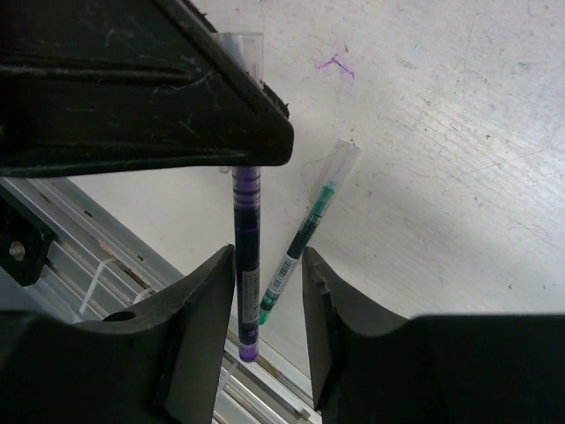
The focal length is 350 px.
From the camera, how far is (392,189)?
0.213m

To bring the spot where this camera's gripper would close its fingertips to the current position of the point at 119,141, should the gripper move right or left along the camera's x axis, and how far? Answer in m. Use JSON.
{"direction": "left", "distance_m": 0.037}

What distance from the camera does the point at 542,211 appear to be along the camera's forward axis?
187mm

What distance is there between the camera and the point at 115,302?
0.312m

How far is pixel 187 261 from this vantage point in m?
0.274

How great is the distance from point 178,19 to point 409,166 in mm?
163

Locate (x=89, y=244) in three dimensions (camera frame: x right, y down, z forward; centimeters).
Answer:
(-18.0, 2.5, 31.9)

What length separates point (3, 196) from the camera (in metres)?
0.335

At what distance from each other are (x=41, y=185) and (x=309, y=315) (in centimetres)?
33.2

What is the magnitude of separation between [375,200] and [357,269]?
0.047 meters

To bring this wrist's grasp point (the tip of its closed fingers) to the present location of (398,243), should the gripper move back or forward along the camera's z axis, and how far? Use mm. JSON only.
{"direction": "forward", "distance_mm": 67}

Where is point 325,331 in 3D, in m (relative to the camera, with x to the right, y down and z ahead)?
(0.010, 0.026, 0.077)

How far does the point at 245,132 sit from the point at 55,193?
0.308 meters

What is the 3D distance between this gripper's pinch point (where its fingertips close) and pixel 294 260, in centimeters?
8.7

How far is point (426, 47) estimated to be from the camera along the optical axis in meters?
0.196

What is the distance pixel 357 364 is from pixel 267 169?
0.198m

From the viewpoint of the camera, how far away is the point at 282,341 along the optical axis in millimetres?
253

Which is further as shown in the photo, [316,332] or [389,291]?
[389,291]

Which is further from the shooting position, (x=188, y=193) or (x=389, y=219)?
(x=188, y=193)

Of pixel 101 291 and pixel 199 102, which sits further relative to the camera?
pixel 101 291

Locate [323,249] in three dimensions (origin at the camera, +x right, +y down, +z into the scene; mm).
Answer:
(27, 22, 234)

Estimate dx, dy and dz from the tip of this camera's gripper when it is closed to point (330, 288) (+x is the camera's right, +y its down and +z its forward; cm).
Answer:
(2.0, 0.4, -5.1)

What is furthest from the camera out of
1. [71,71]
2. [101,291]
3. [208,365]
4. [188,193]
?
[101,291]

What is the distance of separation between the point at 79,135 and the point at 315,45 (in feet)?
0.567

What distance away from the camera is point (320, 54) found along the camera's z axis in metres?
0.218

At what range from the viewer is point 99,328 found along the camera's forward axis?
0.192 feet

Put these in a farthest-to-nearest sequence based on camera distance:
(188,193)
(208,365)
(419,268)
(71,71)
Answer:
(188,193)
(419,268)
(208,365)
(71,71)
